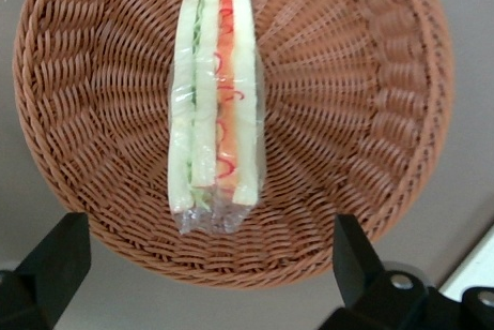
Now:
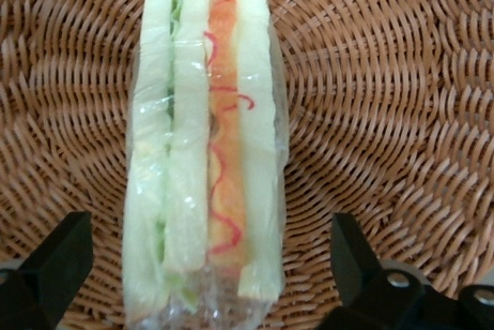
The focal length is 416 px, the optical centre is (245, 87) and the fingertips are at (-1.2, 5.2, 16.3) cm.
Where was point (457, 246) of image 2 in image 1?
[384, 197]
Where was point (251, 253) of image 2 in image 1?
[240, 179]
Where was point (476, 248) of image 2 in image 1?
[394, 197]
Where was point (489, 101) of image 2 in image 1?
[405, 97]
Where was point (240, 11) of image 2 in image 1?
[236, 39]
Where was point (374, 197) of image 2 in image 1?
[334, 168]
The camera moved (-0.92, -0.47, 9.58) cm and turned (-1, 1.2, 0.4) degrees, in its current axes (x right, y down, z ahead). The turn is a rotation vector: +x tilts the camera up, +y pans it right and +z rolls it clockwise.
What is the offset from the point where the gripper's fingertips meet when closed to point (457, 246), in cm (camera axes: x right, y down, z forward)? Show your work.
In image 1: (384, 197)
Lens distortion: small
With the camera's turn undone = (384, 197) rotated by (1, -1.2, -0.4) degrees = (375, 188)
Shift in x = 375 - 457 = -82 px
Pixels from centre = 375 - 245 = 130 px
Depth = (focal length × move right - pixels from centre × move ahead) / shift = (416 × (-0.92) - 130 × 9.58) / (-82) = (-382.72 - 1245.4) / (-82) = -1628.12 / (-82) = 19.9 cm
Right of the camera = (x - centre x) × depth / focal length = (457 - 245) × 19.9 / 416 = 10.1 cm
Down from the camera = (y - centre y) × depth / focal length = (246 - 87) × 19.9 / 416 = 7.6 cm
From the fingertips = (right, down, depth) - fingertips = (10.1, 7.6, 19.9) - (-1.2, 5.2, 16.3) = (11.3, 2.4, 3.6) cm
Between the fingers? no
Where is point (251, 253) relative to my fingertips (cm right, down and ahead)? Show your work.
In image 1: (240, 179)
Lens distortion: small
With the camera's turn undone = (240, 179) rotated by (1, -1.2, -0.4) degrees = (232, 172)
Shift in y = 172 - 253 = -81 px
Pixels from centre = 172 - 87 = 85 px
Depth = (focal length × move down - pixels from centre × move ahead) / shift = (416 × (-0.47) - 85 × 9.58) / (-81) = (-195.52 - 814.3) / (-81) = -1009.82 / (-81) = 12.5 cm
Right of the camera = (x - centre x) × depth / focal length = (251 - 245) × 12.5 / 416 = 0.2 cm
Down from the camera = (y - centre y) × depth / focal length = (253 - 87) × 12.5 / 416 = 5.0 cm
From the fingertips = (right, down, depth) - fingertips = (0.2, 5.0, 12.5) - (-1.2, 5.2, 16.3) = (1.4, -0.2, -3.8) cm
Between the fingers? maybe
